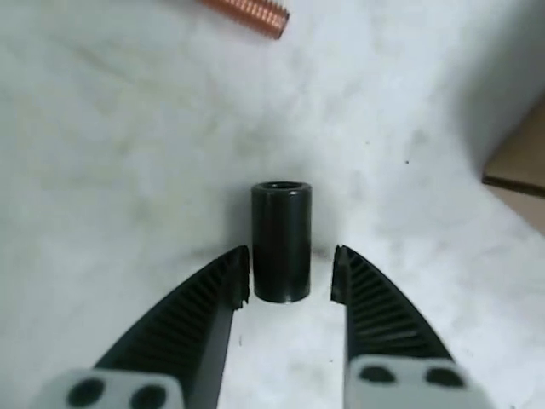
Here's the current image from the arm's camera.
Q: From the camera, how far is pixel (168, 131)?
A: The depth is 5.2 inches.
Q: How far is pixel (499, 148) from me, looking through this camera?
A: Approximately 5.5 inches.
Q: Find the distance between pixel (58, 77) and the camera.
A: Looks like 4.9 inches.
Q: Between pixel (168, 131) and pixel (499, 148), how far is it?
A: Straight line: 4.6 inches.
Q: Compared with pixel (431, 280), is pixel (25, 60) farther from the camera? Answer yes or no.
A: No.
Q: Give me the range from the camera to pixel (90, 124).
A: Close to 5.1 inches.
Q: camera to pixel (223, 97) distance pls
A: Around 5.1 inches.
